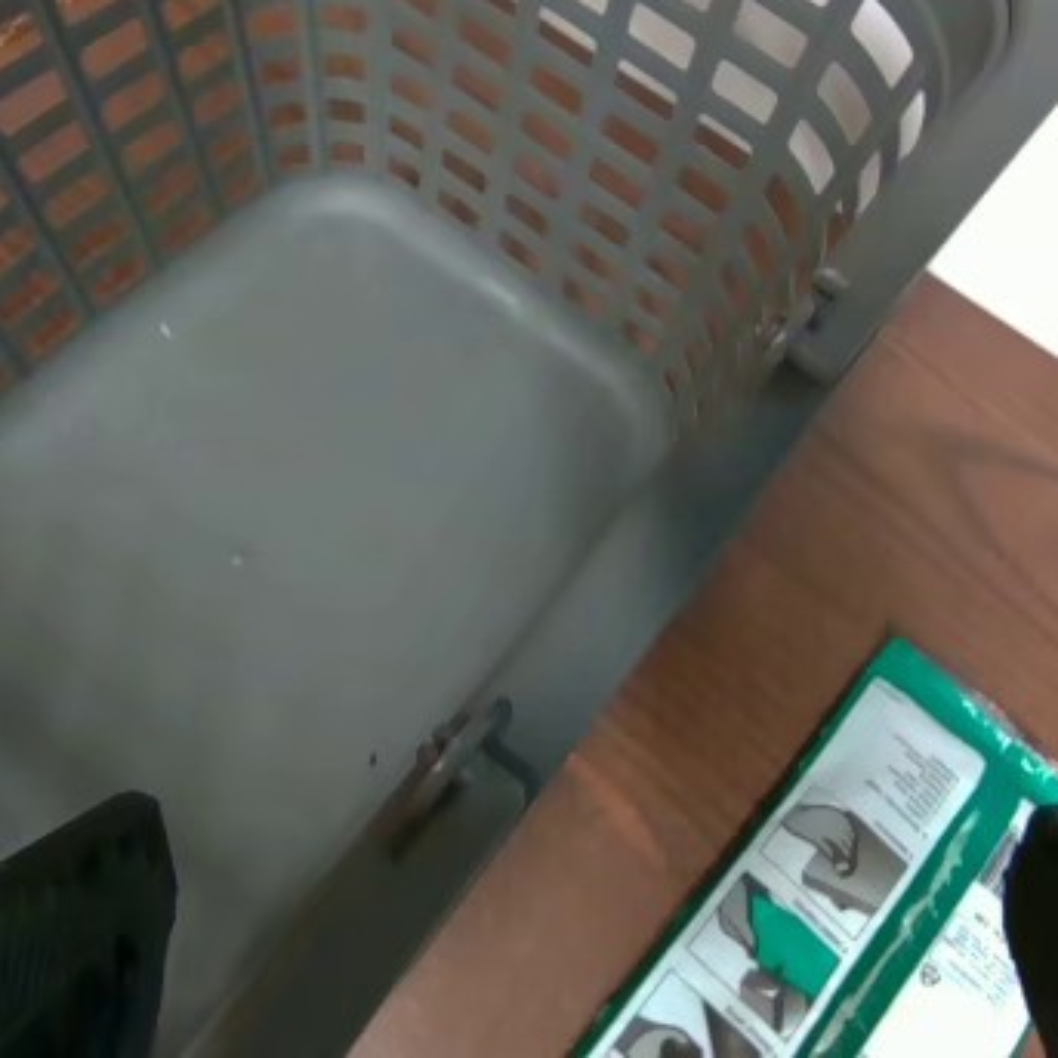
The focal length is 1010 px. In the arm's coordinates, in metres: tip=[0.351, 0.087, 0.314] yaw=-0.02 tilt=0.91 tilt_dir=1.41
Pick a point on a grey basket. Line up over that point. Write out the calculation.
Grey basket: at (532, 183)
Spot straight below the gripper: (437, 949)
Offset right in the image ≈ 0.013 m
Offset up in the image ≈ 0.303 m
Image right, in the arm's axes = (cos(yaw), sin(yaw)) = (cos(-0.02), sin(-0.02)) = (1.000, -0.020)
Image up, in the arm's axes = (-sin(yaw), cos(yaw)) = (0.020, 1.000)
Move = offset right · image right + offset up · image up = 0.013 · (1.000, -0.020) + 0.303 · (0.020, 1.000) = (0.019, 0.303) m
Goal = tip + move = (0.351, 0.087) + (0.019, 0.303) = (0.370, 0.390) m
Distance to move = √(0.019² + 0.303²) = 0.304 m
Already lined up (within 0.02 m)? 0.304 ≥ 0.02, so no
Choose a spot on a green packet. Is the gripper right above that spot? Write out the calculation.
Green packet: at (831, 960)
Spot straight below the gripper: (437, 949)
Offset right in the image ≈ 0.153 m
Offset up in the image ≈ -0.002 m
Image right, in the arm's axes = (cos(yaw), sin(yaw)) = (cos(-0.02), sin(-0.02)) = (1.000, -0.020)
Image up, in the arm's axes = (-sin(yaw), cos(yaw)) = (0.020, 1.000)
Move = offset right · image right + offset up · image up = 0.153 · (1.000, -0.020) + (-0.002) · (0.020, 1.000) = (0.153, -0.005) m
Goal = tip + move = (0.351, 0.087) + (0.153, -0.005) = (0.504, 0.082) m
Distance to move = √(0.153² + (-0.005)²) = 0.153 m
Lined up (within 0.02 m)? 0.153 ≥ 0.02, so no
